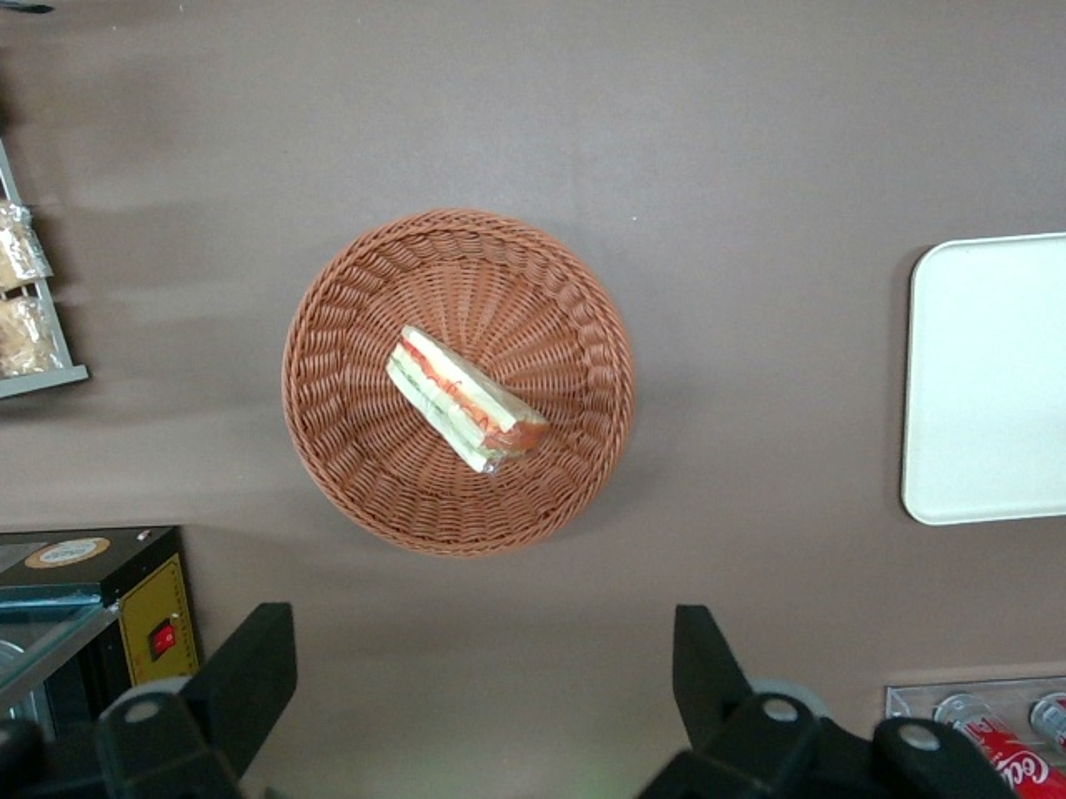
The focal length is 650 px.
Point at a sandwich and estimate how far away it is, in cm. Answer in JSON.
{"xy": [463, 400], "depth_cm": 49.6}
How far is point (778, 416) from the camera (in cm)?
60.0
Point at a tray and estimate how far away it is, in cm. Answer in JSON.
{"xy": [993, 385], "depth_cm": 59.4}
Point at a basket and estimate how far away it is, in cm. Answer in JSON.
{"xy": [342, 460], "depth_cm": 57.1}
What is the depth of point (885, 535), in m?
0.626
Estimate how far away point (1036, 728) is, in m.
0.658
